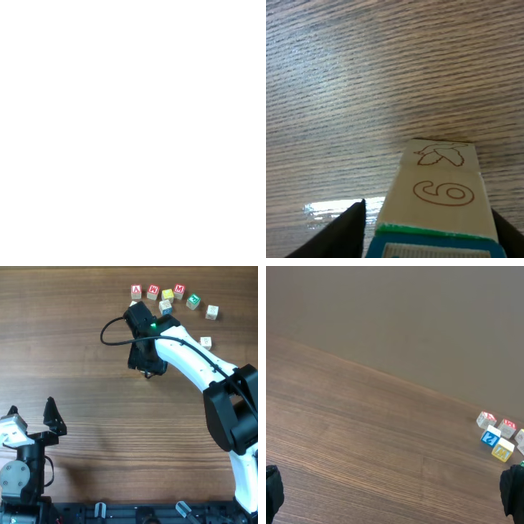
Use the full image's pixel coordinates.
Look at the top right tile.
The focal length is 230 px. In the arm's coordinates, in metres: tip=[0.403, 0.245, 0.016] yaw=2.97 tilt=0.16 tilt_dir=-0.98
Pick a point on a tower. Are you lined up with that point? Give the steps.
Tower: at (442, 193)
Going straight down, the gripper lands at: (426, 181)
Offset right in the picture ≈ 0.009 m
Offset up in the picture ≈ 0.018 m, after correcting for the viewing angle (in raw pixels, the point is below the landing spot)
Picture right, in the arm's axes = (cos(yaw), sin(yaw)) = (cos(2.97), sin(2.97)) = (-0.985, 0.171)
Picture up, in the arm's axes = (-sin(yaw), cos(yaw)) = (-0.171, -0.985)
Move = offset right × picture right + offset up × picture up = 0.009 × (-0.985, 0.171) + 0.018 × (-0.171, -0.985) = (-0.012, -0.016) m
Target = tip + move = (0.403, 0.245) + (-0.012, -0.016) = (0.391, 0.229) m
Distance to move = √((-0.012)² + (-0.016)²) = 0.02000 m
Lined up (within 0.02 m)? 0.02000 ≥ 0.02, so no
